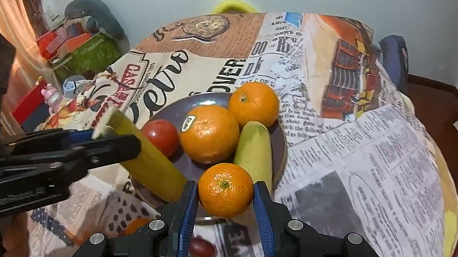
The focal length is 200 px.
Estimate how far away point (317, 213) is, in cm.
17.5
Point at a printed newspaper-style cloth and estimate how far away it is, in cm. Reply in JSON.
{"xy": [359, 151], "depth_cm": 20.2}
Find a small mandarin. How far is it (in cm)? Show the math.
Pixel: (225, 189)
Edge pixels: (198, 190), (253, 190)
Size in pixels = 253 - 198 = 55 px
True size ~ 3.0 cm
Distance from the camera = focal length * true size / size in pixels = 200 * 3.0 / 55 = 10.9 cm
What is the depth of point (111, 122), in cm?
12.8
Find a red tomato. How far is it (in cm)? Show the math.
Pixel: (161, 136)
Edge pixels: (149, 121), (178, 149)
Size in pixels = sqrt((178 - 149)**2 + (149 - 121)**2) = 40 px
True size ~ 4.9 cm
Distance from the camera = focal length * true size / size in pixels = 200 * 4.9 / 40 = 24.5 cm
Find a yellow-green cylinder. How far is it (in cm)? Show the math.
Pixel: (254, 151)
Edge pixels: (234, 157), (272, 157)
Size in pixels = 272 - 234 = 38 px
True size ~ 3.6 cm
Distance from the camera = focal length * true size / size in pixels = 200 * 3.6 / 38 = 18.9 cm
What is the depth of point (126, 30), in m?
1.292
